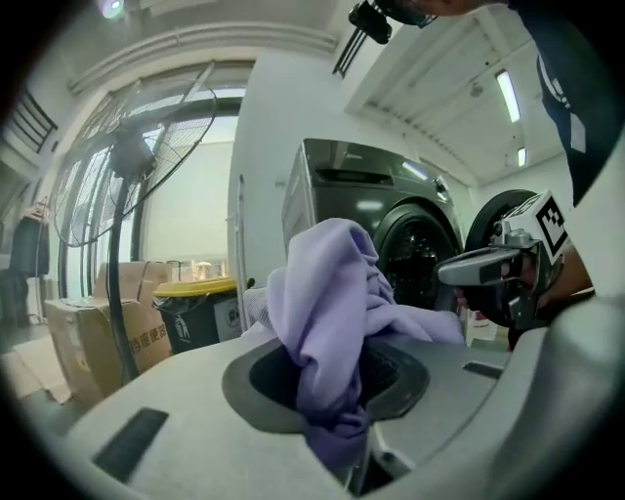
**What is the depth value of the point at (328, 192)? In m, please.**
0.251 metres, roughly.

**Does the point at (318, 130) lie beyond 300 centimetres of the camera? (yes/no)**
No.

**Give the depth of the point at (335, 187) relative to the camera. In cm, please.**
Estimated at 25.0 centimetres.

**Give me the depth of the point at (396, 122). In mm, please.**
Looks like 1715 millimetres.

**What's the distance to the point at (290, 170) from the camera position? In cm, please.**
Around 107.6 centimetres.

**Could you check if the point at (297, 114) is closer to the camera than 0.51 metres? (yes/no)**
No.

